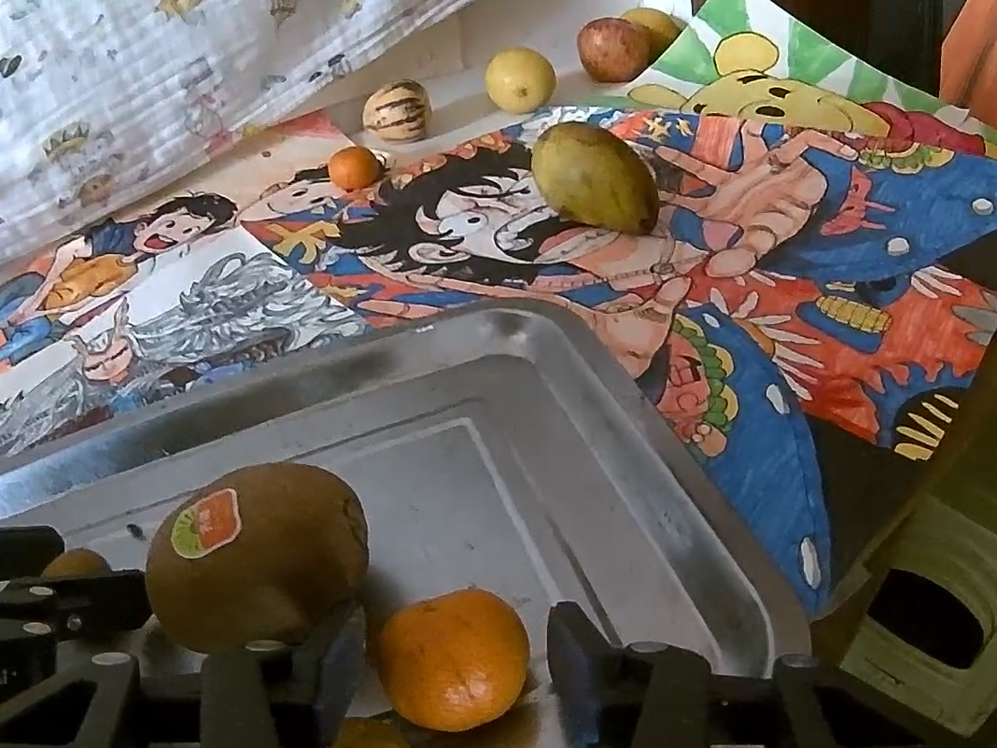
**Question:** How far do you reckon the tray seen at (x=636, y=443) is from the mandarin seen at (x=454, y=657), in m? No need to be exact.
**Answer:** 0.10

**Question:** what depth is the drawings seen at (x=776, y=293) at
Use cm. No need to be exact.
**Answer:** 28

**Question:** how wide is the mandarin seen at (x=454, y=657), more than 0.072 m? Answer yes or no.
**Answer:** no

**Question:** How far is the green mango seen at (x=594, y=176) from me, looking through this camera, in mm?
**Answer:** 324

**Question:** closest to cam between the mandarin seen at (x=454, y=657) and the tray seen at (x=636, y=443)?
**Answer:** mandarin

